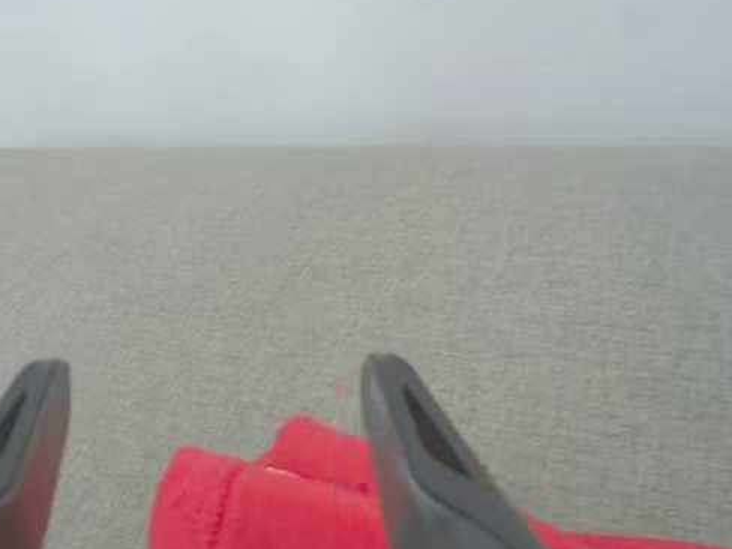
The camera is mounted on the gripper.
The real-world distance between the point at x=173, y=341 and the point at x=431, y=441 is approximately 21.6cm.
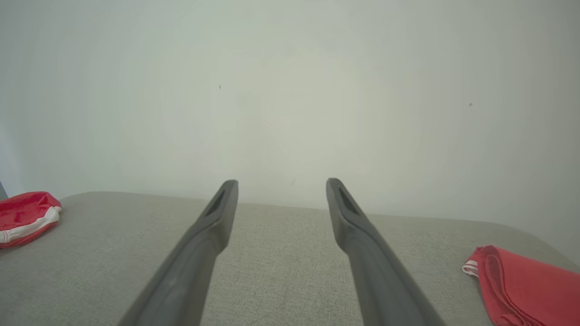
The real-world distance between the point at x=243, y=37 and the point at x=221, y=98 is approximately 15.0cm.
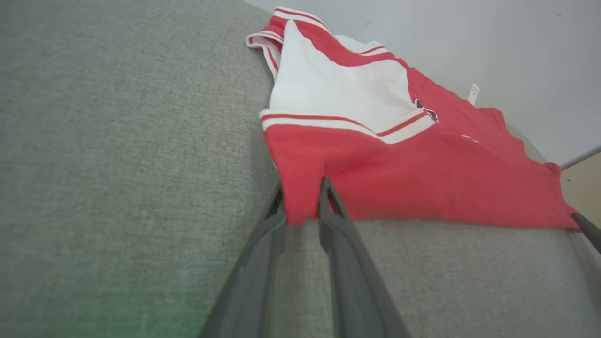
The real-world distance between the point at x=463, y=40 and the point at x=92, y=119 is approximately 64.6cm.
